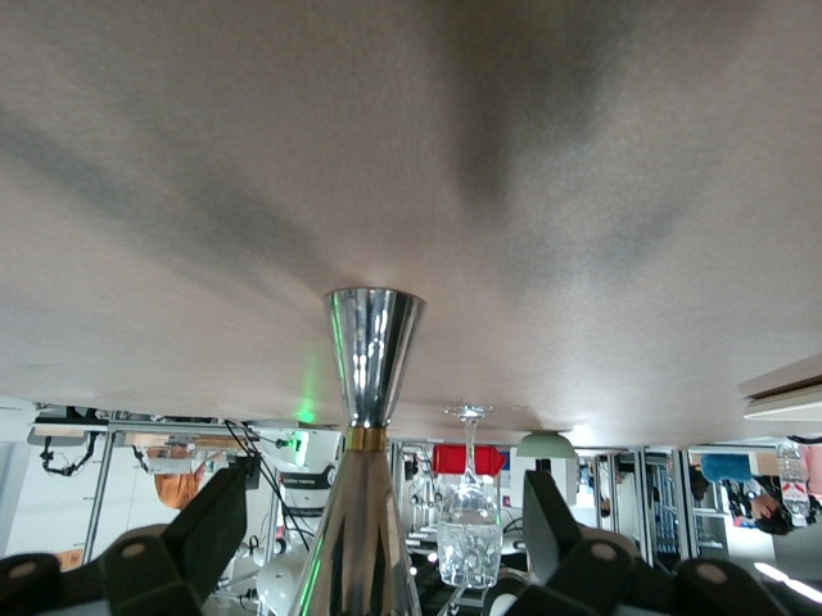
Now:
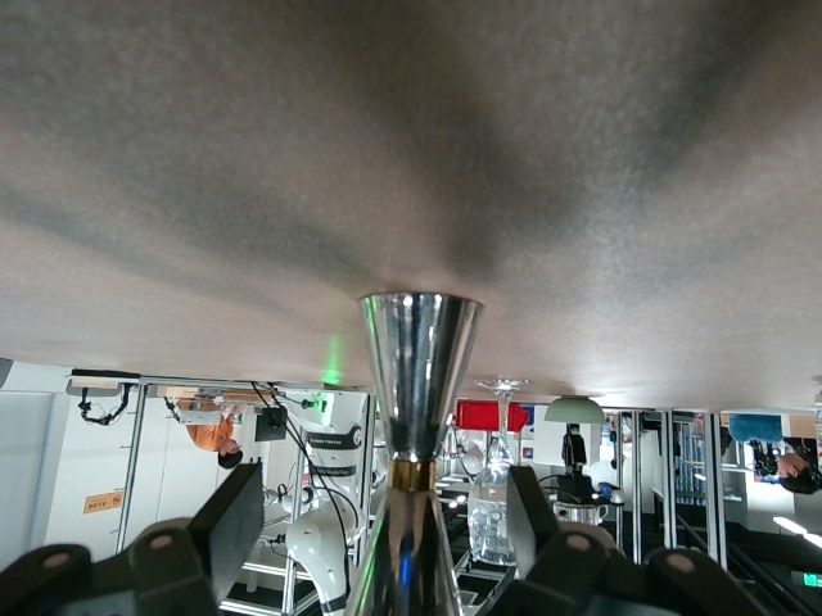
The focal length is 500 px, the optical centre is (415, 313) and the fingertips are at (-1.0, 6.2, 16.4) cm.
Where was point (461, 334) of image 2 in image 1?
[408, 320]
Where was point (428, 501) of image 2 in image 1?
[383, 466]
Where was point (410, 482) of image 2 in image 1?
[364, 444]
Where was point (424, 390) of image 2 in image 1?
[376, 366]
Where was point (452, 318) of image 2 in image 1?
[400, 308]
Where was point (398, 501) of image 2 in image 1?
[353, 464]
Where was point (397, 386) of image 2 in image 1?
[354, 364]
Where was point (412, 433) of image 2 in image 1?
[366, 402]
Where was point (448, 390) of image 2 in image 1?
[397, 368]
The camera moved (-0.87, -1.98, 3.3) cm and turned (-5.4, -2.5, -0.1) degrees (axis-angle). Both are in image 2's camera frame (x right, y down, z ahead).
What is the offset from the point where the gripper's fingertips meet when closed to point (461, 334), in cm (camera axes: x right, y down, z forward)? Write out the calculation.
In image 1: (408, 320)
Lens distortion: small
With the camera's turn undone = (408, 320) rotated by (5.4, 2.5, 0.1) degrees = (430, 273)
Disparity in y = 273 − 334 = -61 px
Pixels from centre = 273 − 313 = -40 px
Depth = (focal length × move down − pixels from centre × move ahead) / disparity = (500 × (-1.98) − (-40) × 3.3) / (-61) = (-990 − (-132)) / (-61) = -858 / (-61) = 14.1 cm
Right of the camera = (x − centre x) × depth / focal length = (461 − 415) × 14.1 / 500 = 1.3 cm
Down from the camera = (y − centre y) × depth / focal length = (334 − 313) × 14.1 / 500 = 0.6 cm
From the fingertips = (right, down, depth) − fingertips = (1.3, 0.6, 14.1) − (-1.0, 6.2, 16.4) = (2.3, -5.6, -2.3) cm
Between the fingers? no
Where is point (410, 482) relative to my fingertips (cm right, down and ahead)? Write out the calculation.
In image 1: (364, 444)
Lens distortion: small
With the camera's turn undone = (364, 444) rotated by (5.4, 2.5, 0.1) degrees = (387, 394)
Disparity in y = 394 − 482 = -88 px
Pixels from centre = 394 − 313 = 81 px
Depth = (focal length × move down − pixels from centre × move ahead) / disparity = (500 × (-1.98) − 81 × 3.3) / (-88) = (-990 − 267.3) / (-88) = -1257.3 / (-88) = 14.3 cm
Right of the camera = (x − centre x) × depth / focal length = (410 − 415) × 14.3 / 500 = -0.1 cm
Down from the camera = (y − centre y) × depth / focal length = (482 − 313) × 14.3 / 500 = 4.8 cm
From the fingertips = (right, down, depth) − fingertips = (-0.1, 4.8, 14.3) − (-1.0, 6.2, 16.4) = (0.9, -1.4, -2.1) cm
Between the fingers? maybe
